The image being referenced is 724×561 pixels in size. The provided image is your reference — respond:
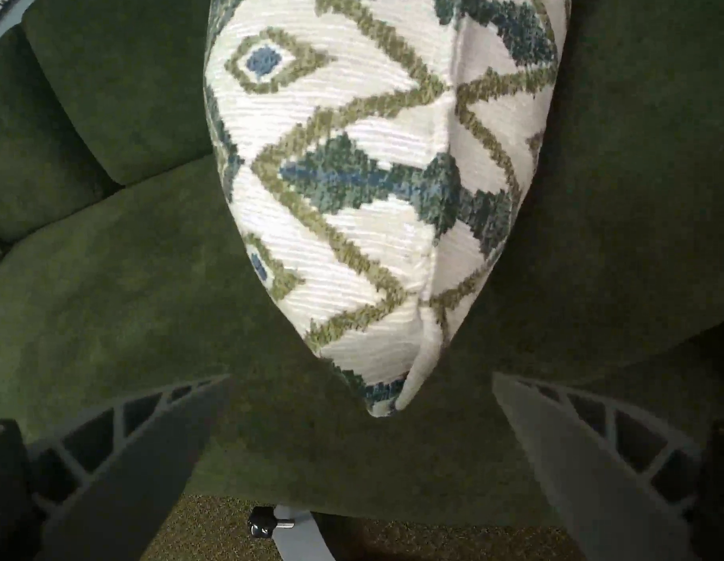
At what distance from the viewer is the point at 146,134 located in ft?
2.35

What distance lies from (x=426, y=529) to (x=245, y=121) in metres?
0.81

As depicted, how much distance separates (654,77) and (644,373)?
19.9cm

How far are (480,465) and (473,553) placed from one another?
0.55 metres

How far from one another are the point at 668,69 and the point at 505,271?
5.09 inches

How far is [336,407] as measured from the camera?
343 millimetres

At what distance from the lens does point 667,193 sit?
0.15 metres

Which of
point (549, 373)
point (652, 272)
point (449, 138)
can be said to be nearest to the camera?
point (449, 138)

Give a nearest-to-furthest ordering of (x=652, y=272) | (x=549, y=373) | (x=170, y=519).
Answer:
(x=652, y=272)
(x=549, y=373)
(x=170, y=519)

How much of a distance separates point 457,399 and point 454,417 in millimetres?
14

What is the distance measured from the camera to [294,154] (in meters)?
0.15

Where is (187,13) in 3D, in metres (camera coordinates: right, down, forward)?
(-0.280, -0.426, 0.553)

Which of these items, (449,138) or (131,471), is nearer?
(131,471)

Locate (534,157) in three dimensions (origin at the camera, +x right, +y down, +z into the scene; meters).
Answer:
(0.079, -0.056, 0.171)

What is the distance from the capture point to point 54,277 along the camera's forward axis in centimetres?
73.7

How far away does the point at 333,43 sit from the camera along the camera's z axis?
0.454ft

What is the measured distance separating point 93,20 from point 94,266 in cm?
45.3

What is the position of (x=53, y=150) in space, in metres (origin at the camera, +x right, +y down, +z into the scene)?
(-0.708, -0.296, 0.783)

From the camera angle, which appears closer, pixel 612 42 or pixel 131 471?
pixel 131 471

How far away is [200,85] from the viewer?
2.070 ft

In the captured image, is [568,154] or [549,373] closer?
[568,154]

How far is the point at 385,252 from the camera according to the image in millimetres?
135

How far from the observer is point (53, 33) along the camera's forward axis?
0.62 meters
